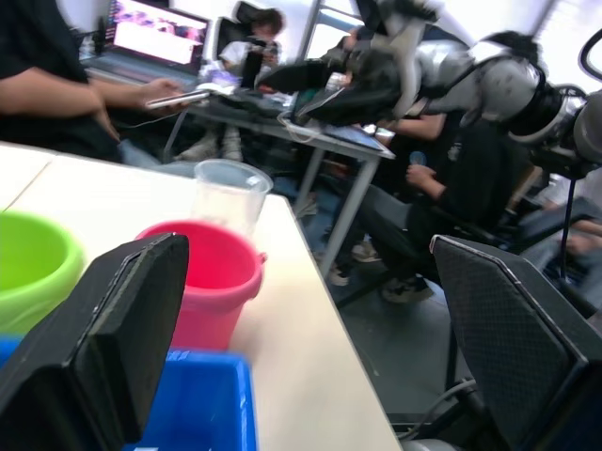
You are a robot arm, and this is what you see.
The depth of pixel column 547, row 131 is 36.4 centimeters.
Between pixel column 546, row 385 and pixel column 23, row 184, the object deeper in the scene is pixel column 23, row 184.
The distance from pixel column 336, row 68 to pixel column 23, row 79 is 85.3 centimeters.
